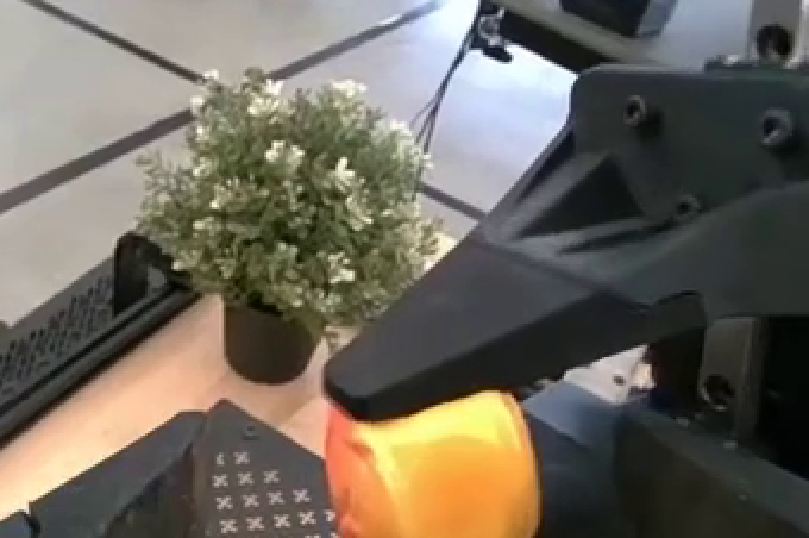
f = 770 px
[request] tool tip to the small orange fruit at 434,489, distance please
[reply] 1.7 cm
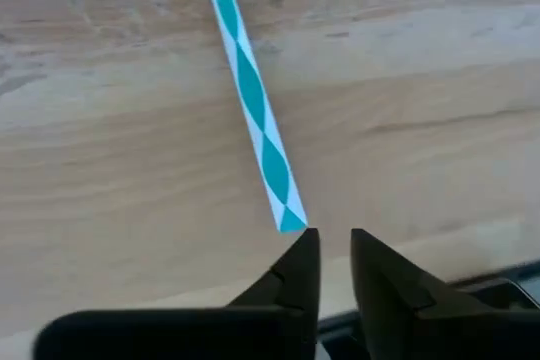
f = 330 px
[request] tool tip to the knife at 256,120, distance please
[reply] 5.6 cm
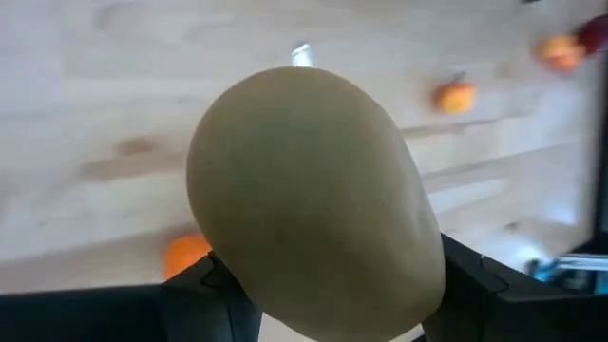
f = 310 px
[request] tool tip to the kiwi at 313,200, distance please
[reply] 5.4 cm
